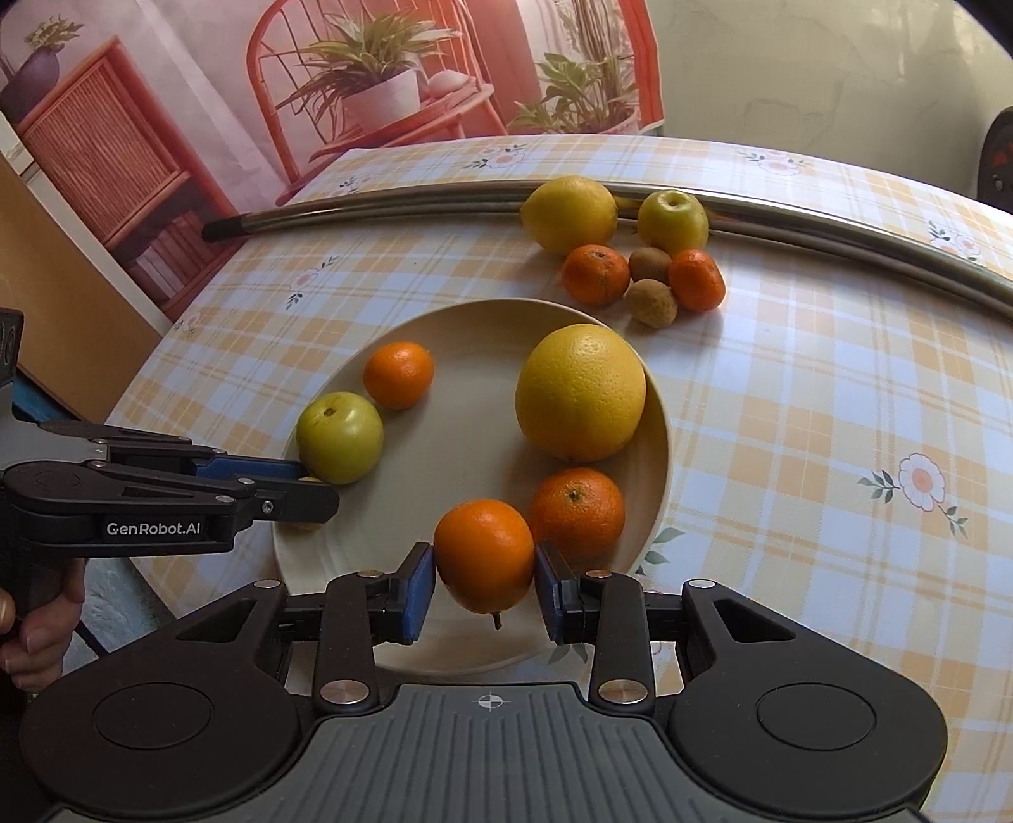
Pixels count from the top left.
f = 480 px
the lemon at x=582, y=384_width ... 0.054m
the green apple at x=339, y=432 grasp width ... 0.044m
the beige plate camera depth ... 0.242m
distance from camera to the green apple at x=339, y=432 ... 0.222m
